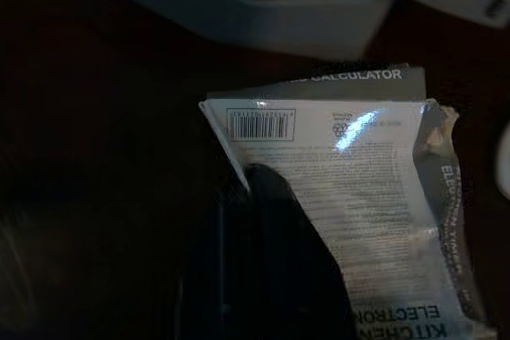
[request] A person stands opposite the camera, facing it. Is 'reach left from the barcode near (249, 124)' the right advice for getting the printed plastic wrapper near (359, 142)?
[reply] yes
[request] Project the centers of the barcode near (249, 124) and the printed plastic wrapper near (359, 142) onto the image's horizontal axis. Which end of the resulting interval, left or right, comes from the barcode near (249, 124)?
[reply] left
